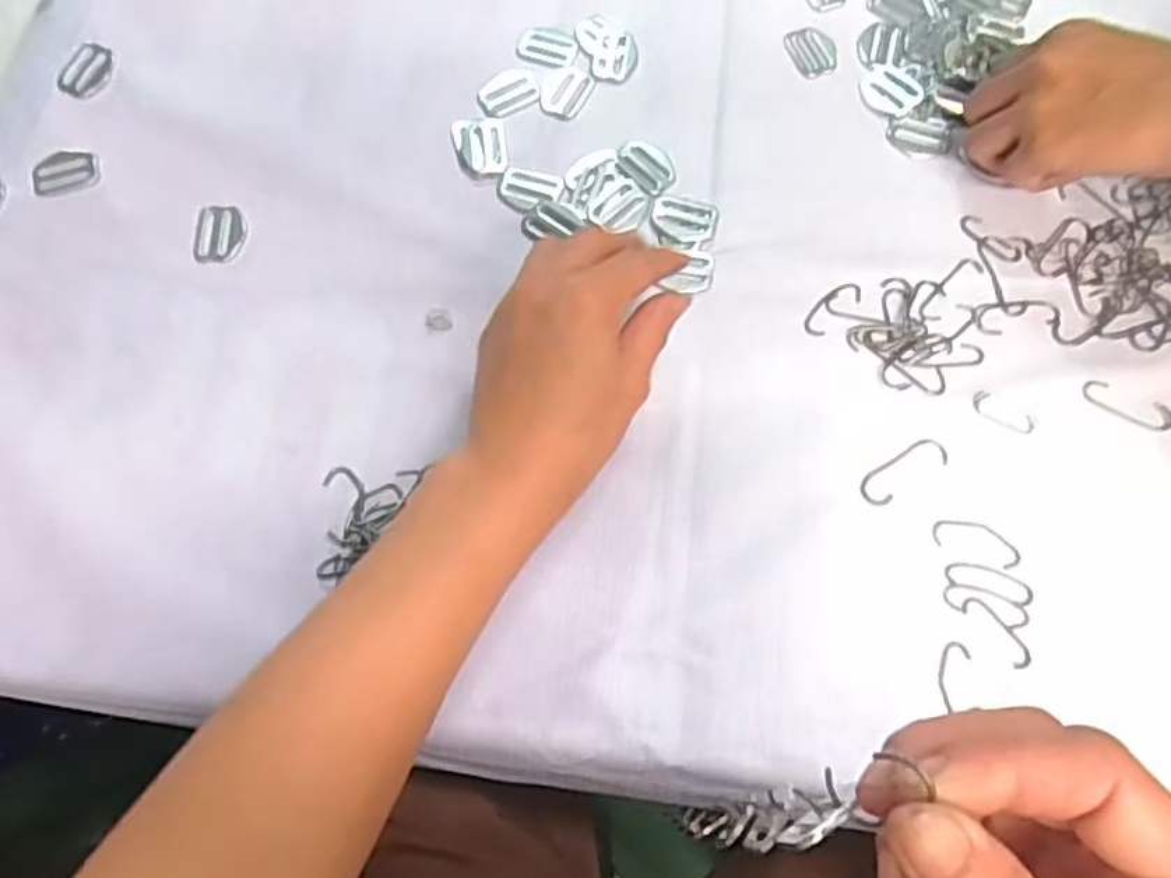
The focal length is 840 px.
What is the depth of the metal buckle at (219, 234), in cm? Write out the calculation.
Opposite edges: (219, 205), (219, 263)
Actual span: about 2.9 cm
Apparent span = 263 - 205 = 58 px
Distance = focal length * actual span / apparent span = 840 * 2.9 / 58 = 42.0 cm
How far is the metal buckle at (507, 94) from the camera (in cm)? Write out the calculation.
Opposite edges: (478, 105), (537, 80)
Actual span: about 3.4 cm
Apparent span = sqrt((537 - 478)^2 + (105 - 80)^2) = 64 px
Distance = focal length * actual span / apparent span = 840 * 3.4 / 64 = 44.6 cm
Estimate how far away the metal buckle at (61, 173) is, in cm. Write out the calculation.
Opposite edges: (31, 180), (99, 163)
Actual span: about 3.6 cm
Apparent span = sqrt((99 - 31)^2 + (180 - 163)^2) = 70 px
Distance = focal length * actual span / apparent span = 840 * 3.6 / 70 = 43.2 cm
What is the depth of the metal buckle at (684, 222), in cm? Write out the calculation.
Opposite edges: (650, 218), (718, 218)
Actual span: about 3.4 cm
Apparent span = 718 - 650 = 68 px
Distance = focal length * actual span / apparent span = 840 * 3.4 / 68 = 42.0 cm
